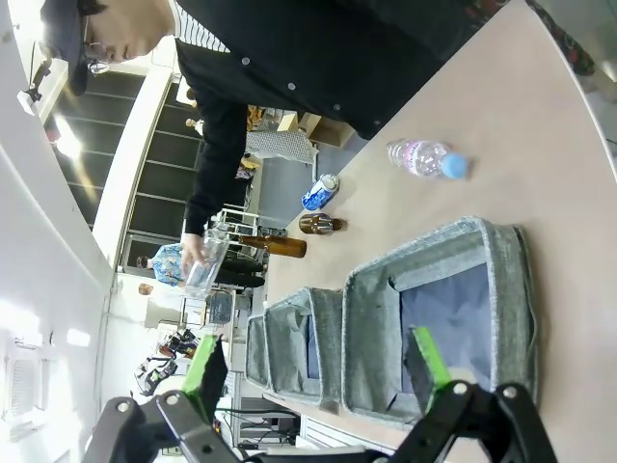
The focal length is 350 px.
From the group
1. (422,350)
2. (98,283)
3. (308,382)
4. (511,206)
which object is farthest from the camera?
(98,283)

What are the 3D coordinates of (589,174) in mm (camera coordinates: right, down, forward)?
(278, -63, 261)

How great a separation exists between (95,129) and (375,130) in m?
6.391

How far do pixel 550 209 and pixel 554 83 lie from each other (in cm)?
15.1

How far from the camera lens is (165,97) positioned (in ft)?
21.037

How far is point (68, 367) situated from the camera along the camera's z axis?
10.720 ft

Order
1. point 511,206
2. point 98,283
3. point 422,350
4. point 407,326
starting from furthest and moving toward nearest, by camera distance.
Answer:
1. point 98,283
2. point 407,326
3. point 511,206
4. point 422,350

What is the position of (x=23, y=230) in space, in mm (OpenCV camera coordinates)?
(-2451, -68, 2261)

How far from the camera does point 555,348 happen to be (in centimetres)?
27.1

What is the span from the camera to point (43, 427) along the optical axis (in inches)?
91.75

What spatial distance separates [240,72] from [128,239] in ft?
19.598

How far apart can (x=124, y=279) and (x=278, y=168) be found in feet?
10.724

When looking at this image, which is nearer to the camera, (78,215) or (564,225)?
(564,225)

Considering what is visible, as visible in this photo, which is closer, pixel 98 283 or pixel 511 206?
pixel 511 206

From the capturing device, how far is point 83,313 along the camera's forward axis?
153.28 inches

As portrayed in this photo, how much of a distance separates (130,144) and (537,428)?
677.1cm

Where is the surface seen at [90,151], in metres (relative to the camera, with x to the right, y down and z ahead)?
(-3.931, -1.541, 5.238)

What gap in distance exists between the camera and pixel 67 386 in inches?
122.67

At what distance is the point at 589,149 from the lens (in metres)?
0.262

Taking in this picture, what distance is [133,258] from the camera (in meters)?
5.680

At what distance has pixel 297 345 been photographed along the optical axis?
0.842 metres

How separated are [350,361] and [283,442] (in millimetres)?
2277

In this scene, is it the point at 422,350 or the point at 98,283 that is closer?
the point at 422,350
